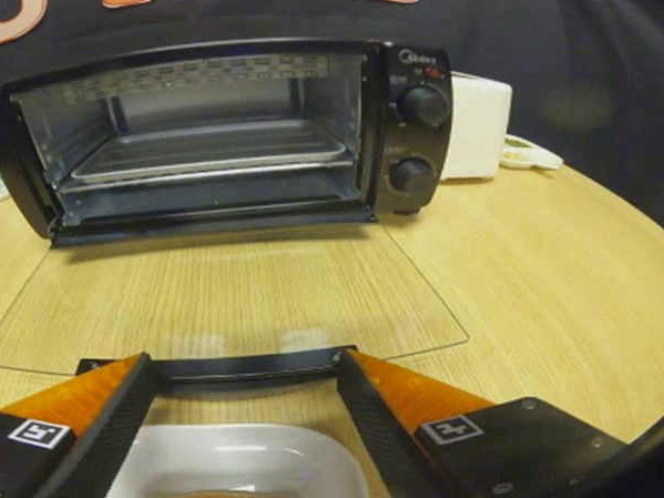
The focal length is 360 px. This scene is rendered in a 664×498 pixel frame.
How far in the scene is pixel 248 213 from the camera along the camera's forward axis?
0.929ft

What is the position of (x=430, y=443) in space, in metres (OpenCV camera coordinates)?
(0.029, 0.057, 0.079)

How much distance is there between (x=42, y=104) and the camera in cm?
20.3

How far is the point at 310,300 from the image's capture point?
9.70 inches

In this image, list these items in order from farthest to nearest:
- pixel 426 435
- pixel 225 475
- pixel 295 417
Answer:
pixel 295 417 > pixel 225 475 > pixel 426 435

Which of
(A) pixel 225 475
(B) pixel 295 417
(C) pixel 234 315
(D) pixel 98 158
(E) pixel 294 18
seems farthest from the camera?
(E) pixel 294 18

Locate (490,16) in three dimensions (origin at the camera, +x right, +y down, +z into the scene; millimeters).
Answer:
(423, -598, 608)

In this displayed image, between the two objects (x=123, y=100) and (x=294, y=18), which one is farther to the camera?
(x=294, y=18)

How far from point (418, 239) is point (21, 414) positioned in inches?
12.19

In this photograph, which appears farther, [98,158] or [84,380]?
[98,158]

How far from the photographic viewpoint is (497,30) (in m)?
0.634

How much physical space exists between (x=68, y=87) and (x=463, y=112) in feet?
1.250

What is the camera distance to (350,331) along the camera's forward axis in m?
0.226

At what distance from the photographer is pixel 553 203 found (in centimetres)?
40.8

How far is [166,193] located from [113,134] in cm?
18.9

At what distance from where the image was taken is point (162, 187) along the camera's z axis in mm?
270

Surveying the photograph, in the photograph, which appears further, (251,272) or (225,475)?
(251,272)

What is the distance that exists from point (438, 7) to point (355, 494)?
34.81 inches

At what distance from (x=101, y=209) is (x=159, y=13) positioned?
1.811ft

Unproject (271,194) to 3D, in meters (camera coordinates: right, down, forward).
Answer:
(-0.049, -0.052, 0.293)

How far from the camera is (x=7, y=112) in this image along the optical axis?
0.538ft

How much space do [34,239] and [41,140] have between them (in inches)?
5.33

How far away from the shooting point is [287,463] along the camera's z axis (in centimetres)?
14.4
